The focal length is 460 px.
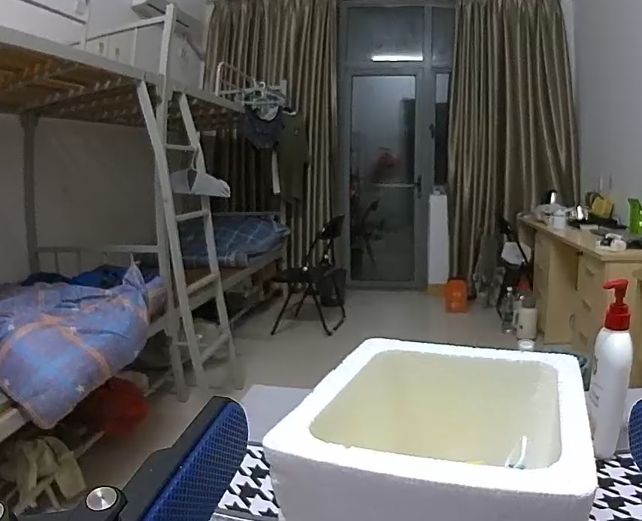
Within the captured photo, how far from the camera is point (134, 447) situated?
1.691 metres

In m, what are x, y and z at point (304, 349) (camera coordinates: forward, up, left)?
(2.737, -0.528, 0.106)

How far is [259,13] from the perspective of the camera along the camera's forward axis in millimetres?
3721

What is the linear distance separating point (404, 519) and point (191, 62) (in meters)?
4.191

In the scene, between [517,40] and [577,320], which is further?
[517,40]

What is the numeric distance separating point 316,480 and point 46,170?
2.670 metres

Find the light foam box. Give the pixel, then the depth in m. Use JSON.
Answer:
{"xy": [433, 492], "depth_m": 0.187}

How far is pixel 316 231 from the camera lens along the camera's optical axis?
387.1 cm

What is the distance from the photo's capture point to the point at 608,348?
1.244 ft

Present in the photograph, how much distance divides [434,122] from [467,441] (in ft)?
12.139

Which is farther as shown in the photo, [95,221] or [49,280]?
[95,221]

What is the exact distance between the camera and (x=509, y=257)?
295.3 cm

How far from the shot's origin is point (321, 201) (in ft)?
12.567

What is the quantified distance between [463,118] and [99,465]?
3.396 m

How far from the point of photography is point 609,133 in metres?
2.616

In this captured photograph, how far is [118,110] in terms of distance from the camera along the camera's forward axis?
235.9cm

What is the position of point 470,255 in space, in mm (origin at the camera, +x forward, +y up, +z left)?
(3625, 43, -1212)
